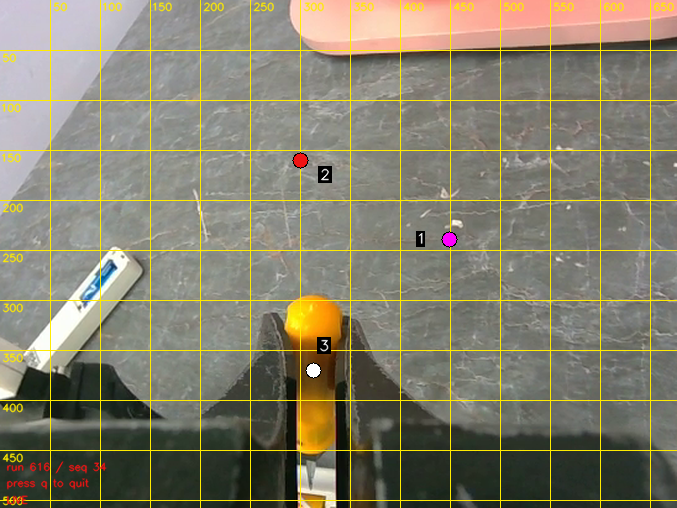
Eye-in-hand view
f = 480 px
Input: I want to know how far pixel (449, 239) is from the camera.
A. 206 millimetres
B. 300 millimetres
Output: B
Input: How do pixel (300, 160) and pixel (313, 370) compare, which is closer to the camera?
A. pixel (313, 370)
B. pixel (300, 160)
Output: A
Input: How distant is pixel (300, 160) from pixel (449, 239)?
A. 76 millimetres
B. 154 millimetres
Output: B
